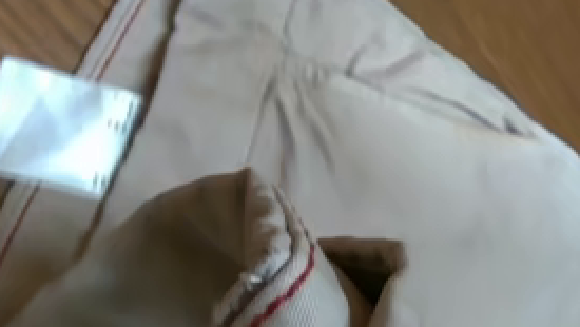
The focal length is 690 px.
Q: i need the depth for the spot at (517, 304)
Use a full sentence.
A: In this image, the depth of the spot at (517, 304) is roughly 33.2 cm.
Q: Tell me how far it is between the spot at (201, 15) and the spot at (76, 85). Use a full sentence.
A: The straight-line distance between the spot at (201, 15) and the spot at (76, 85) is 5.2 cm.
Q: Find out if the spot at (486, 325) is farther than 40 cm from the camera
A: nope
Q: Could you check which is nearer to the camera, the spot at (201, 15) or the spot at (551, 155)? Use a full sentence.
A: Looking at the spot at (201, 15) and the spot at (551, 155), what sits nearer the lens is the spot at (201, 15).
